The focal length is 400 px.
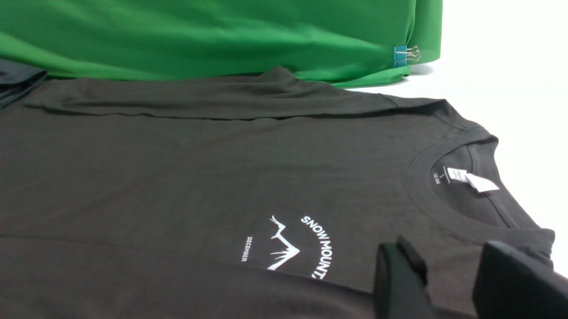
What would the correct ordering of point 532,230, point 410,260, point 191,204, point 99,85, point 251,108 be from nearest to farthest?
1. point 410,260
2. point 532,230
3. point 191,204
4. point 251,108
5. point 99,85

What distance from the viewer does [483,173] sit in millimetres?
438

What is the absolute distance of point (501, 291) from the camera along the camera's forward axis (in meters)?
0.096

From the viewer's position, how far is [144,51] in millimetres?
669

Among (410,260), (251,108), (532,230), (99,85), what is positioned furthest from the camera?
(99,85)

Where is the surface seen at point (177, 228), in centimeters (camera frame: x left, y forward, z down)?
(10.9, 38.1, 5.8)

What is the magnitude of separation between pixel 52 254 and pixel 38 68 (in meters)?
0.448

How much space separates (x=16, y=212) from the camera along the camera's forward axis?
0.412 m

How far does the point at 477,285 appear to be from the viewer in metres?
0.111

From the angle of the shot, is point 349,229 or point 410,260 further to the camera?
point 349,229

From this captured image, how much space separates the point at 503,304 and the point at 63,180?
476 millimetres

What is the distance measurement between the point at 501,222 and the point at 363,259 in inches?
5.46

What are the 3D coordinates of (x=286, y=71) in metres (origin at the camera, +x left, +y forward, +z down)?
(0.009, 0.653, -0.156)

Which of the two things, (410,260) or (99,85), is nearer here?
(410,260)

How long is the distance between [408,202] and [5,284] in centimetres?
36.2

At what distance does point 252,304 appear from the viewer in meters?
0.305

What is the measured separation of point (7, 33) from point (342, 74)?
0.564 m

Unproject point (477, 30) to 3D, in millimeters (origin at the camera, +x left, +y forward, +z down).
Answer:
(-398, 869, -293)

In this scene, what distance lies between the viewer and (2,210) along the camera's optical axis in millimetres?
416

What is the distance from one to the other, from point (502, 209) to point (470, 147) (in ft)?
0.378

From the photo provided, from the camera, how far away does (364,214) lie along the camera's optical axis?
0.390m

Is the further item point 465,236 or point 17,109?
point 17,109

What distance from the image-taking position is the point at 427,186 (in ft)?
1.380
